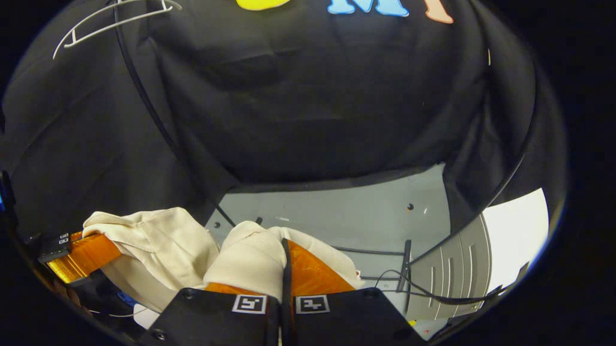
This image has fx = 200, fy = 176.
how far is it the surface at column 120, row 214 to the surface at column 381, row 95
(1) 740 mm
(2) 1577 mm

(2)

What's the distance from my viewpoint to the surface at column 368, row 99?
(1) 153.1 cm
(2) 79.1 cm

(2)

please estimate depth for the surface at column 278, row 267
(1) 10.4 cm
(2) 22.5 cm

(1)

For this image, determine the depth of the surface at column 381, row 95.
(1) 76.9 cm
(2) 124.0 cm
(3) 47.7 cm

(1)

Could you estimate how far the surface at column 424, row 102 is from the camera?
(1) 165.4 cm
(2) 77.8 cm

(2)

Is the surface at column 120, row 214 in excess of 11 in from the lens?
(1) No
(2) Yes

(2)

